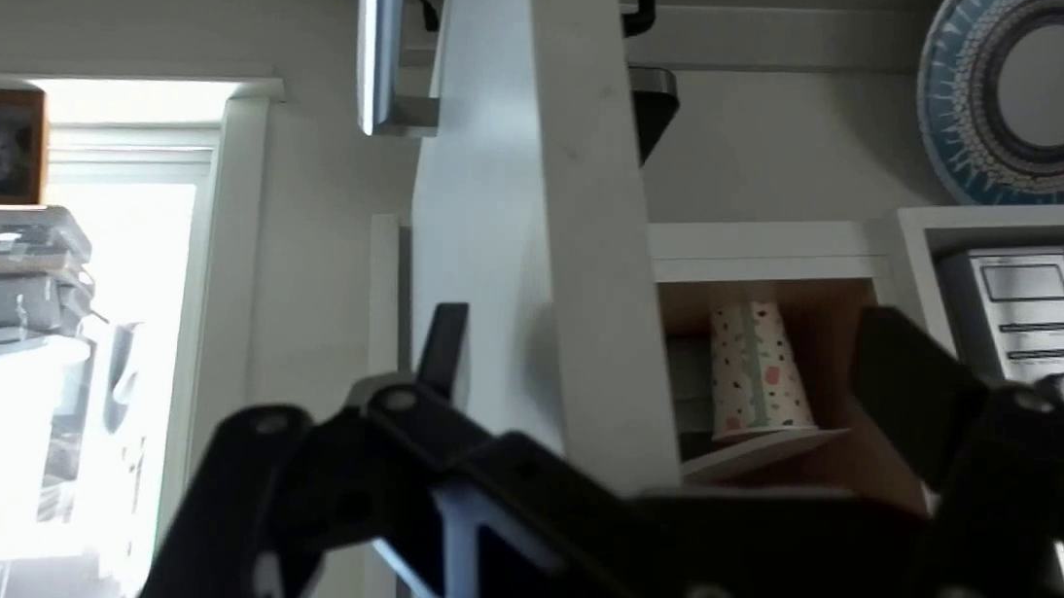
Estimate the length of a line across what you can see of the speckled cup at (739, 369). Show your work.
Real size: about 6.9 cm
Edges: (710, 373), (794, 363)
Apparent size = sqrt((794 - 710)^2 + (373 - 363)^2) = 85 px
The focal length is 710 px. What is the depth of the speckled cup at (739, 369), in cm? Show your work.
Depth = focal length * real size / apparent size = 710 * 6.9 / 85 = 57.6 cm
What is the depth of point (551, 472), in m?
0.09
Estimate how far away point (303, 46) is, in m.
0.98
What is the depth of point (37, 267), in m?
0.94
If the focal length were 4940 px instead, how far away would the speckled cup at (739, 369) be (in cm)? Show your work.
Depth = focal length * real size / apparent size = 4940 * 6.9 / 85 = 401.0 cm
